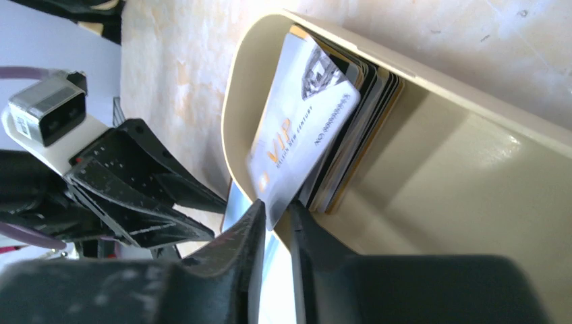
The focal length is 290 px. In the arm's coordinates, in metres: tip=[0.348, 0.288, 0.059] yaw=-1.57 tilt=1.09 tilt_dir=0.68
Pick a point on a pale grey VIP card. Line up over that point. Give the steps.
Pale grey VIP card: pixel (312, 100)
Where the gripper would land: (278, 204)
Gap right in the picture ≈ 0.026 m
Gap up in the picture ≈ 0.049 m
Picture right, in the arm's axes = (cos(yaw), sin(yaw)) = (cos(-1.57), sin(-1.57)) = (0.001, -1.000)
Picture up, in the arm's axes = (-sin(yaw), cos(yaw)) = (1.000, 0.001)
Move = gap right · picture right + gap up · picture up = 0.026 · (0.001, -1.000) + 0.049 · (1.000, 0.001) = (0.049, -0.026) m
Target = tip + move = (0.348, 0.288) + (0.049, -0.026) = (0.397, 0.262) m
Length of the move = √(0.049² + (-0.026)²) = 0.055 m
Already lined up (within 0.02 m)? 0.055 ≥ 0.02, so no
